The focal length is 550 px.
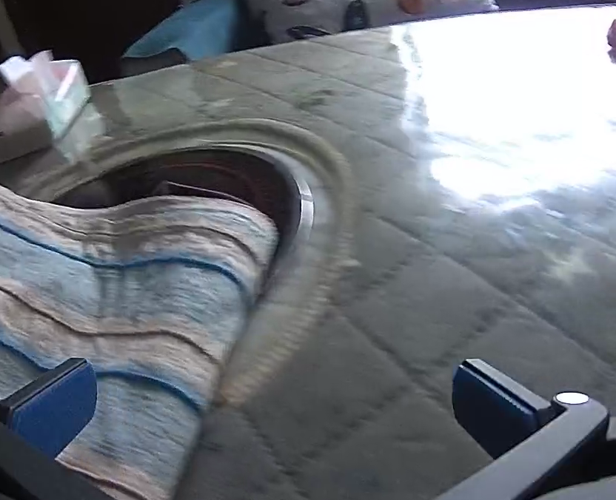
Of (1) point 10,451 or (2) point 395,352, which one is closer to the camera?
(1) point 10,451

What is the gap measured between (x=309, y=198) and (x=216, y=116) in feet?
0.560

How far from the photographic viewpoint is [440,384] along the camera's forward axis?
0.188 m

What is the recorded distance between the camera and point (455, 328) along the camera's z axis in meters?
0.207

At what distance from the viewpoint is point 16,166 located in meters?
0.472

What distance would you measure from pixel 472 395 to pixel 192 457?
0.372 feet

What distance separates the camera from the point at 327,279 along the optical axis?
9.74 inches

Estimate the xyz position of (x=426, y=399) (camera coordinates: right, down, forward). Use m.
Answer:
(0.042, 0.052, 0.185)

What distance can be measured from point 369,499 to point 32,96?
1.539 feet

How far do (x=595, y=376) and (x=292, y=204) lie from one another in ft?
0.621

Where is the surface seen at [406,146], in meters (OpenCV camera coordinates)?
(0.060, -0.063, 0.328)

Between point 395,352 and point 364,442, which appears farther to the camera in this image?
point 395,352

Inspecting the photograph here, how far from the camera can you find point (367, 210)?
0.929 feet

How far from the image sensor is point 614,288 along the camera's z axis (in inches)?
7.86

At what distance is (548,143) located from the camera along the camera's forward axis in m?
0.294

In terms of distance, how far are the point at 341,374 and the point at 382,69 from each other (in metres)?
0.307

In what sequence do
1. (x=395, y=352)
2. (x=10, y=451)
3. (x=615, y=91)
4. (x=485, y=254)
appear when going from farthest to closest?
(x=615, y=91) > (x=485, y=254) > (x=395, y=352) > (x=10, y=451)

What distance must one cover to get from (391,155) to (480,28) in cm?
23.8

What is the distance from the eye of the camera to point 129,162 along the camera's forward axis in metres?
0.413

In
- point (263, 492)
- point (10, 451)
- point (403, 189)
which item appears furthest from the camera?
point (403, 189)

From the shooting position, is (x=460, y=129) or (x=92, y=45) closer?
(x=460, y=129)

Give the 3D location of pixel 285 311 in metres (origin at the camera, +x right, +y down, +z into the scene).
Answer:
(-0.010, 0.027, 0.236)

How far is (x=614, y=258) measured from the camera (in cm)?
21.2
